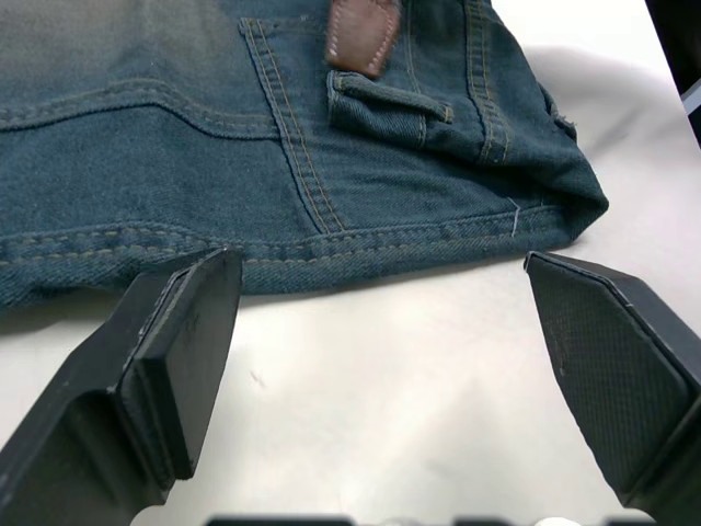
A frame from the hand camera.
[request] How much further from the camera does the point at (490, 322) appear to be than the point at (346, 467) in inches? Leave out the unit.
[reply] 1.5
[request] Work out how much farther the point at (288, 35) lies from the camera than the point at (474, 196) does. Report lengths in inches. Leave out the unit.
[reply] 1.2
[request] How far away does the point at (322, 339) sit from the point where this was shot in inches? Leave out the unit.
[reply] 5.1
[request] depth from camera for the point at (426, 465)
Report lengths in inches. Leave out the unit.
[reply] 4.5
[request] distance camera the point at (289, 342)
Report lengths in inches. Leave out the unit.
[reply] 4.9
